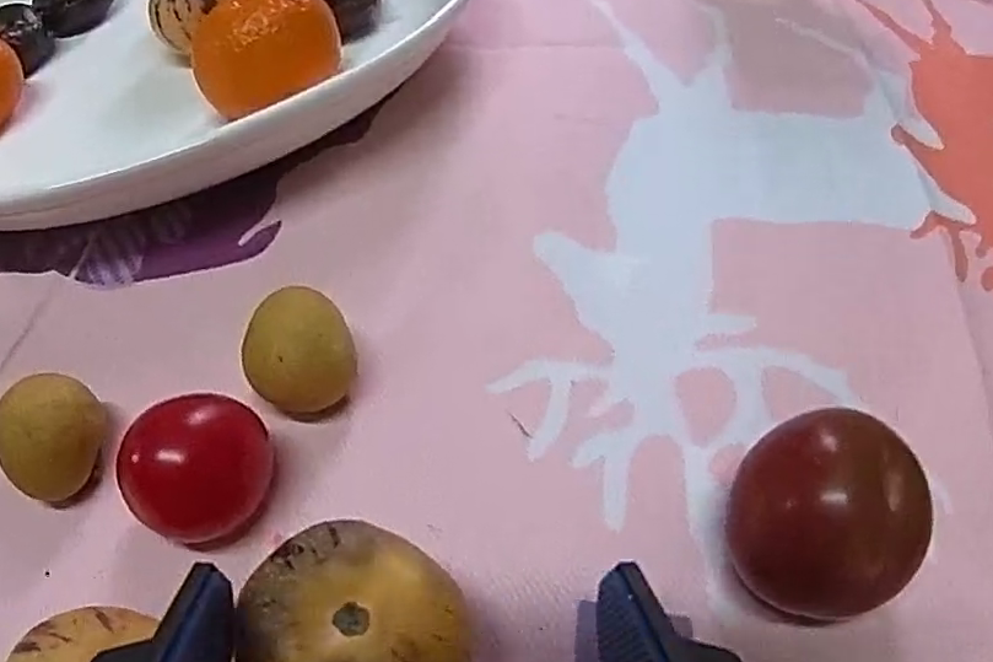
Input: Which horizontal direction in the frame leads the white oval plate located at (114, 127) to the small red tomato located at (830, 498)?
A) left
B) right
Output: B
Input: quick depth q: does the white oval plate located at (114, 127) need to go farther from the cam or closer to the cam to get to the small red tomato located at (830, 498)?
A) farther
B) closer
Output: B
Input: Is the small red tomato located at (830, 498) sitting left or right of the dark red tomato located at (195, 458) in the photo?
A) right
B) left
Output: A
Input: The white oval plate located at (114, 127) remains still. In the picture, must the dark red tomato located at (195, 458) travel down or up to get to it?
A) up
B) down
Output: A
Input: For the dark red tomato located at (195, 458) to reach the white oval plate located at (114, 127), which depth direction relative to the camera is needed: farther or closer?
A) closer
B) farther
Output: B
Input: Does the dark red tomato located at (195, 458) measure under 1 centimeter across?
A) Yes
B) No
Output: B
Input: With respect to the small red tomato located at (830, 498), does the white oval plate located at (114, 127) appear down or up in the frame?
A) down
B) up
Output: B
